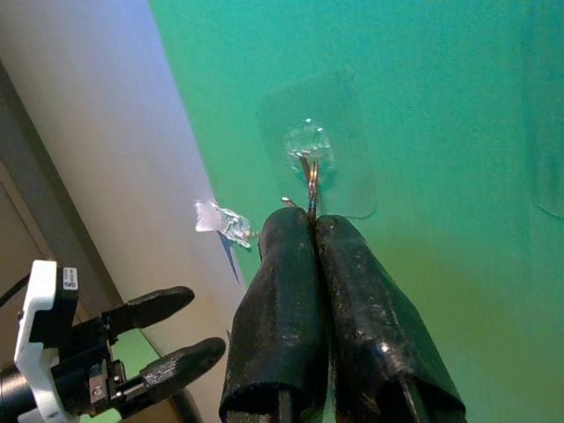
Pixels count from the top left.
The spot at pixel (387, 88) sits 11 cm from the camera.
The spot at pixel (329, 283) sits 7 cm from the camera.
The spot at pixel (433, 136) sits 11 cm from the camera.
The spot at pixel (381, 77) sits 11 cm from the camera.
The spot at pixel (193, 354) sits 27 cm from the camera.
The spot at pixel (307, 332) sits 6 cm from the camera.
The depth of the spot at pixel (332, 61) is 13 cm.
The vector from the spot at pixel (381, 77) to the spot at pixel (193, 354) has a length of 24 cm.
